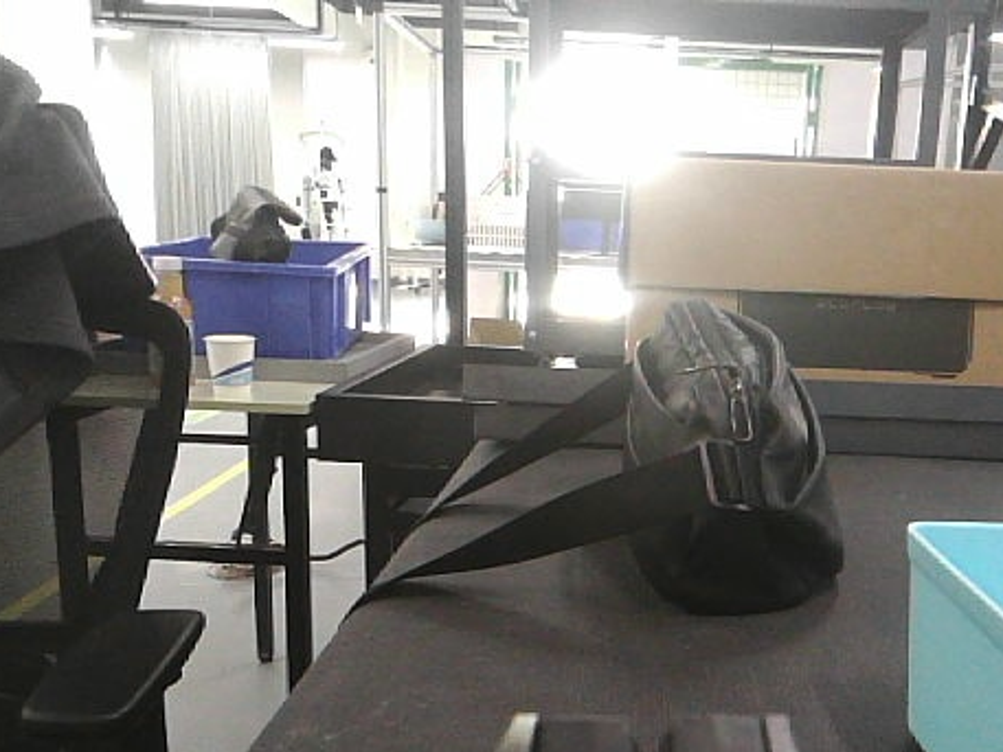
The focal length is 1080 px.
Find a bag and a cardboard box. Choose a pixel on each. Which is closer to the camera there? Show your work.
Bag: at (720, 498), depth ≈ 58.5 cm
Cardboard box: at (914, 275), depth ≈ 113.9 cm
Compare the depths: 58.5 < 113.9
Closer: bag
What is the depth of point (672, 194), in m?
1.126
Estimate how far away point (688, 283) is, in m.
1.138
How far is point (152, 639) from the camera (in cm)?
93.2
